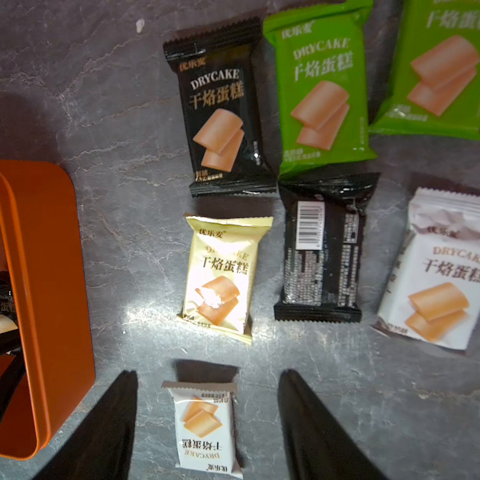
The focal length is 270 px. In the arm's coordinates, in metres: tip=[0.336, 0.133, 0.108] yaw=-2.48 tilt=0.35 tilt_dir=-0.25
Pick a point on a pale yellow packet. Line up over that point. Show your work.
Pale yellow packet: pixel (220, 274)
Where the gripper would land: (234, 294)
Error right in the image ≈ -0.009 m
Error up in the image ≈ 0.012 m
Image right, in the arm's axes = (cos(yaw), sin(yaw)) = (cos(-2.48), sin(-2.48)) = (-0.789, -0.614)
Image up, in the arm's axes = (-sin(yaw), cos(yaw)) = (0.614, -0.789)
Move = error right × image right + error up × image up = -0.009 × (-0.789, -0.614) + 0.012 × (0.614, -0.789) = (0.014, -0.004) m
Goal = tip + move = (0.336, 0.133) + (0.014, -0.004) = (0.350, 0.129) m
Length of the move = √(0.014² + (-0.004)²) = 0.015 m
Lined up before moving (within 0.02 m)? 0.015 < 0.02, so yes
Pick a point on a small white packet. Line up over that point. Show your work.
Small white packet: pixel (205, 432)
Where the gripper would land: (234, 294)
Error right in the image ≈ -0.019 m
Error up in the image ≈ -0.106 m
Image right, in the arm's axes = (cos(yaw), sin(yaw)) = (cos(-2.48), sin(-2.48)) = (-0.789, -0.614)
Image up, in the arm's axes = (-sin(yaw), cos(yaw)) = (0.614, -0.789)
Move = error right × image right + error up × image up = -0.019 × (-0.789, -0.614) + (-0.106) × (0.614, -0.789) = (-0.050, 0.095) m
Goal = tip + move = (0.336, 0.133) + (-0.050, 0.095) = (0.286, 0.228) m
Length of the move = √((-0.050)² + 0.095²) = 0.107 m
Lined up before moving (within 0.02 m)? 0.107 ≥ 0.02, so no
